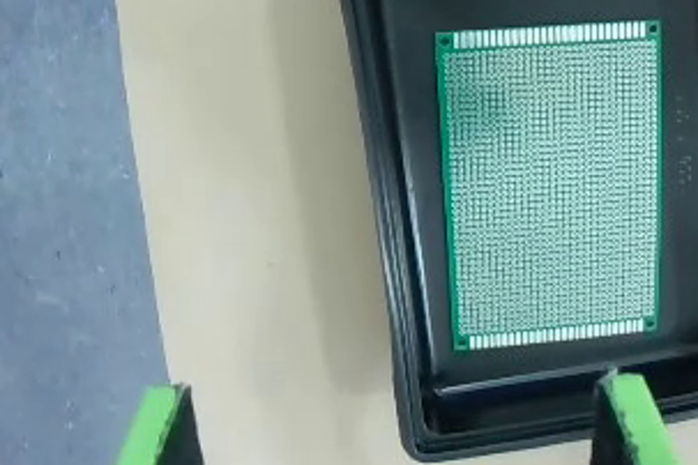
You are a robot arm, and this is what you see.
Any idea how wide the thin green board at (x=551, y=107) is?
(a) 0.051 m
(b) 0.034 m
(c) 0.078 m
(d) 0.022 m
c
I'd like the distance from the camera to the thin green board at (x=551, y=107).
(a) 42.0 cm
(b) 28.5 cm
b
